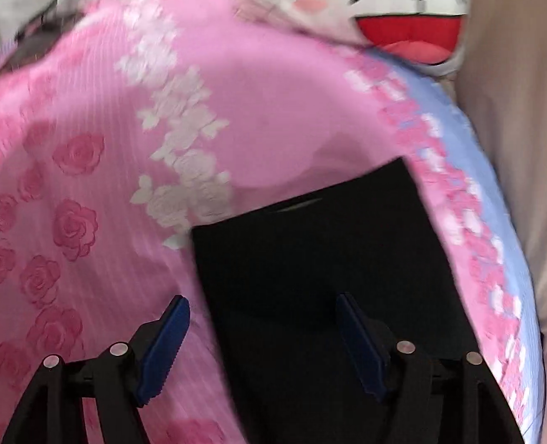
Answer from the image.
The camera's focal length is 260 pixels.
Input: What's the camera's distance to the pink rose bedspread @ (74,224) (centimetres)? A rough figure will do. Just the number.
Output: 13
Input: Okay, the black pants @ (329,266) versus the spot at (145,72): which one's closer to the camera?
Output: black pants @ (329,266)
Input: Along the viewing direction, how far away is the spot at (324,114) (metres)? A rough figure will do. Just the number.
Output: 0.23
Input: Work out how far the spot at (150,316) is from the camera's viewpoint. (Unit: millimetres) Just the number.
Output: 123
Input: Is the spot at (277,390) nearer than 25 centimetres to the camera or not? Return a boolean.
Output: True
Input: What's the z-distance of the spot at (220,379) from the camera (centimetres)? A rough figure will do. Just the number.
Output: 12
